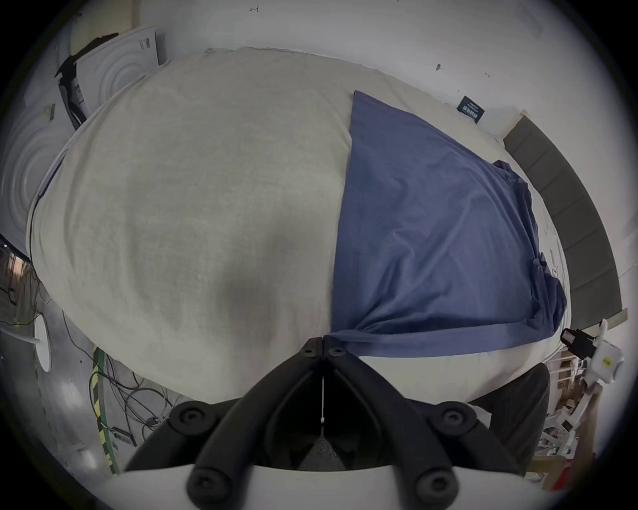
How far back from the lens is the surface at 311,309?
146 millimeters
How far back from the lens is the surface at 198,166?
165 millimeters
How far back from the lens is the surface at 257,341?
130 millimeters
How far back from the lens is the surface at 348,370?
72 millimeters
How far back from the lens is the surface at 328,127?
226 millimeters
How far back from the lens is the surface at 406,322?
155 millimeters
